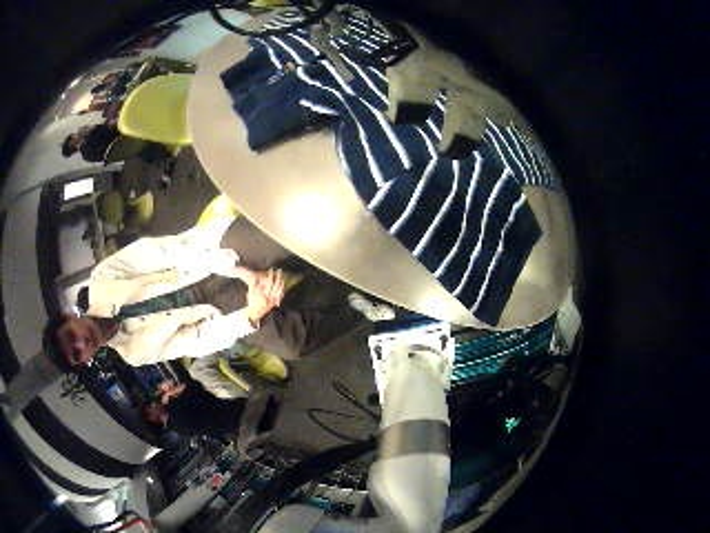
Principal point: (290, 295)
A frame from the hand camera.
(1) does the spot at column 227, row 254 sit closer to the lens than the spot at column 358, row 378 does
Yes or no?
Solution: yes
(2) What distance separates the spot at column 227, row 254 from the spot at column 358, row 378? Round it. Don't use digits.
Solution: one hundred twenty-five centimetres
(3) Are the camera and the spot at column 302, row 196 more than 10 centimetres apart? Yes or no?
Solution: yes
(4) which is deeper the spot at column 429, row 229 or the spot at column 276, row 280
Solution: the spot at column 276, row 280
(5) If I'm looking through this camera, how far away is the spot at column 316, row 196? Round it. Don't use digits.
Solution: sixteen centimetres
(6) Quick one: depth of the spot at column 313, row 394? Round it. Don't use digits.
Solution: one hundred forty-two centimetres
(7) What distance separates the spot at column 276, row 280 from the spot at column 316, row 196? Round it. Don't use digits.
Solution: thirty-eight centimetres
